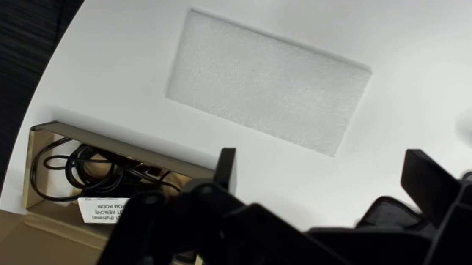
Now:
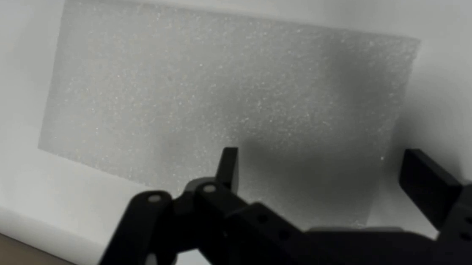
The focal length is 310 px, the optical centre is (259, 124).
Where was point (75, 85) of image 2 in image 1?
[191, 65]
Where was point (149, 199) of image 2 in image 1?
on the gripper
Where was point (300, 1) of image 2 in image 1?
[326, 45]
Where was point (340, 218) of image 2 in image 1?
[330, 144]
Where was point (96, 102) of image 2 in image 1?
[205, 77]
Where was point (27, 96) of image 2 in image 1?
[155, 66]
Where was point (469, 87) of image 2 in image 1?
[390, 95]
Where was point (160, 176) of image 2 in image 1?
[241, 120]
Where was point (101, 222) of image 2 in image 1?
[202, 141]
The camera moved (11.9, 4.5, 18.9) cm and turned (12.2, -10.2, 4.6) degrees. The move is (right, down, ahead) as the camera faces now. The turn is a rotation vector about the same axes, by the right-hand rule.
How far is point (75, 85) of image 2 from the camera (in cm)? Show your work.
In image 1: (191, 65)
Lens distortion: small
With the camera's turn undone = (191, 65) rotated by (-12.2, 10.2, -4.6) degrees = (246, 136)
Disparity in x = 246 - 75 = 171 px
Pixels from centre = 246 - 259 = -13 px
Depth = (focal length · move right - pixels from centre · move ahead) / disparity = (310 · 11.9 - (-13) · 18.9) / 171 = (3689 - (-245.7)) / 171 = 3934.7 / 171 = 23.0 cm
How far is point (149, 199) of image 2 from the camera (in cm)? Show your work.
In image 1: it moves with the camera, so can't triangulate
Depth ≈ 10.7 cm
